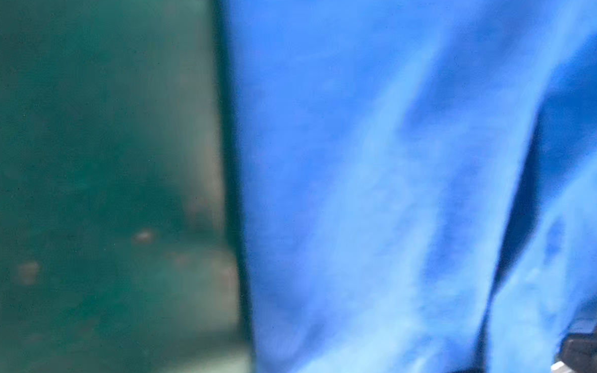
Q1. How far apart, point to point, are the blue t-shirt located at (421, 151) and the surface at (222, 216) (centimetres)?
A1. About 4.7 cm

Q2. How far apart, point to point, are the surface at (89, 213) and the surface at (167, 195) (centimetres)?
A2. About 1.4 cm

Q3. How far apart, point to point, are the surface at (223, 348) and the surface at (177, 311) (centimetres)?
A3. About 2.1 cm

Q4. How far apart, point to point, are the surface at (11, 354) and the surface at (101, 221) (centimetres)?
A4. About 3.3 cm

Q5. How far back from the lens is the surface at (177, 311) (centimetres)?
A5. About 7.9 cm

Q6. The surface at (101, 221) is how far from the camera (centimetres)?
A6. About 6.1 cm

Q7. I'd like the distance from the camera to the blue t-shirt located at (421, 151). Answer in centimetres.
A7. About 7.9 cm

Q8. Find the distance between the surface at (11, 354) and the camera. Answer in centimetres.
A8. About 6.3 cm

